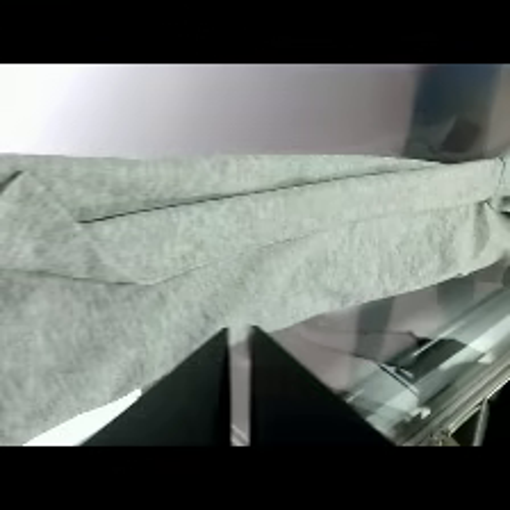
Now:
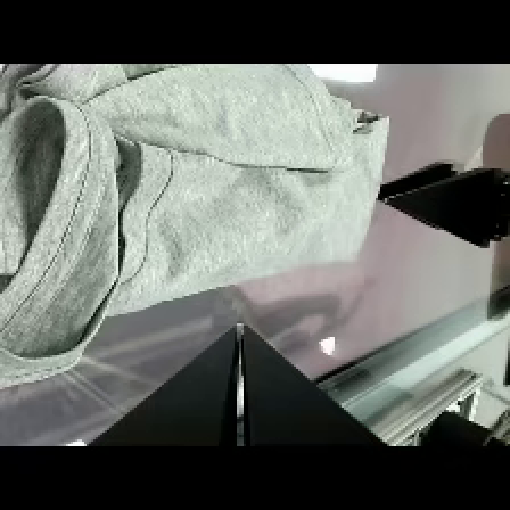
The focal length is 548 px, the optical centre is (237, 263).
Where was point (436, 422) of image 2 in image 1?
[507, 388]
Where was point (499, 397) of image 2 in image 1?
out of view
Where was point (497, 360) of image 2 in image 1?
out of view
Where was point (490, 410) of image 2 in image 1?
out of view
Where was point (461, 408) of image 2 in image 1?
out of view
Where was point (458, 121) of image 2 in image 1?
out of view
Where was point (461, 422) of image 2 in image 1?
out of view
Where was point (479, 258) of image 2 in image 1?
out of view
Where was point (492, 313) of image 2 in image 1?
out of view
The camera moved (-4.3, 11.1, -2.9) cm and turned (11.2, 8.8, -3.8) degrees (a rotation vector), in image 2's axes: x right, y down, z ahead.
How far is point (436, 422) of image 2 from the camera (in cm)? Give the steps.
Same point in image 1: (507, 388)
Lens distortion: small
With the camera's turn undone = (507, 388) rotated by (-11.2, -8.8, 3.8) degrees = (411, 511)
Parallax in y = 511 - 422 = 89 px
Pixels from centre = 511 - 263 = 248 px
Depth = (focal length * move down - pixels from centre * move ahead) / parallax = (548 * 11.1 - 248 * (-2.9)) / 89 = (6082.8 - (-719.2)) / 89 = 6802 / 89 = 76.4 cm
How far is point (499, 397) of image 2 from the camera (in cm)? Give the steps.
Same point in image 1: out of view, so can't triangulate
Estimated depth ~ 109.4 cm
